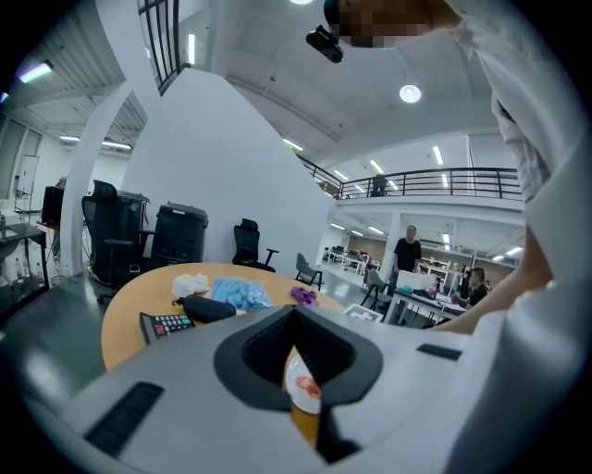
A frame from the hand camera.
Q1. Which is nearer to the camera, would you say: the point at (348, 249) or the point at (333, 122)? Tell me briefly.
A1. Looks like the point at (333, 122).

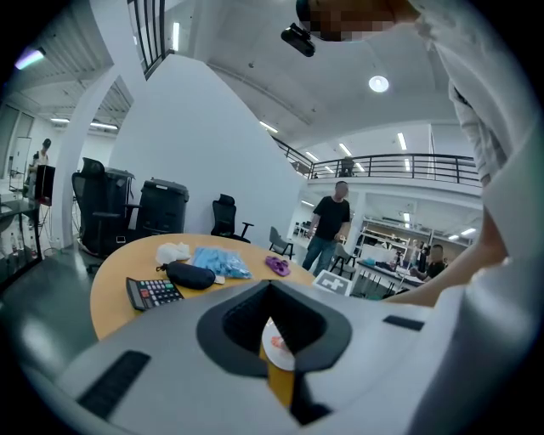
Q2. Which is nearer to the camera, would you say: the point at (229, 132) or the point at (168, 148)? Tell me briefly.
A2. Looks like the point at (168, 148).

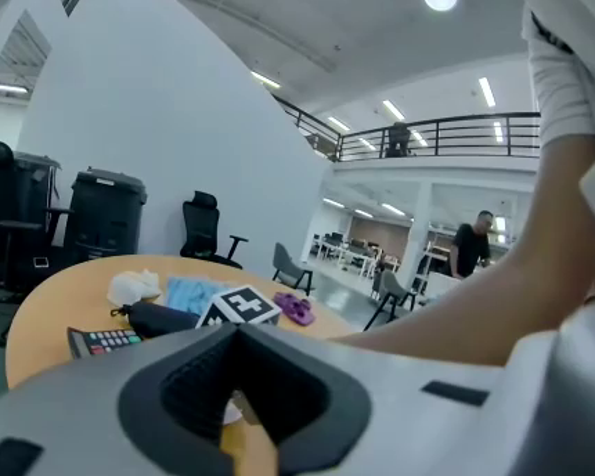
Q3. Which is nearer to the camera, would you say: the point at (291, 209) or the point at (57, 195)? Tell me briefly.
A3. Looks like the point at (57, 195).

